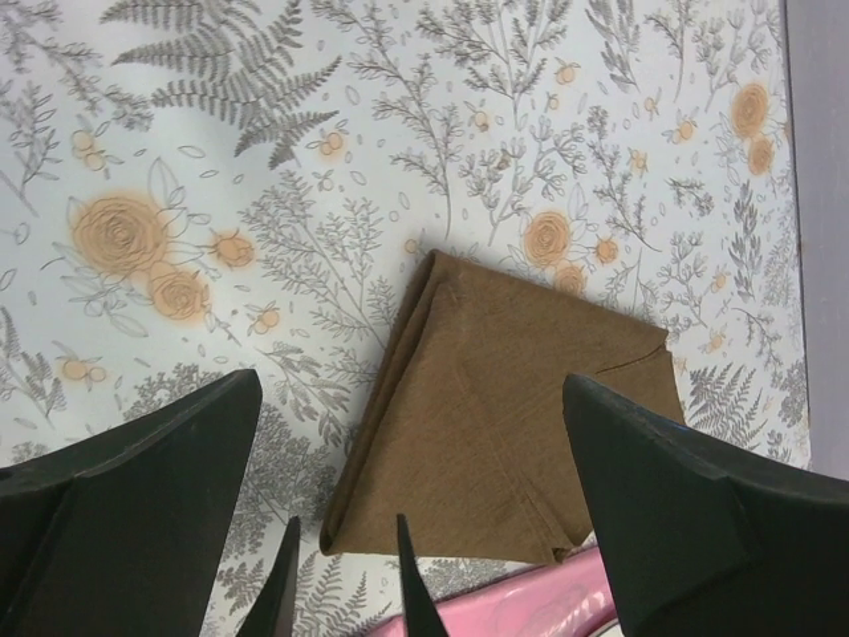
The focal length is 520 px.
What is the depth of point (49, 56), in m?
0.24
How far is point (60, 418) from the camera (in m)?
0.28
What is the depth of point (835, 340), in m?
0.51
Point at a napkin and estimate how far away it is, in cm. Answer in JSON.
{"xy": [504, 413], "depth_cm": 39.5}
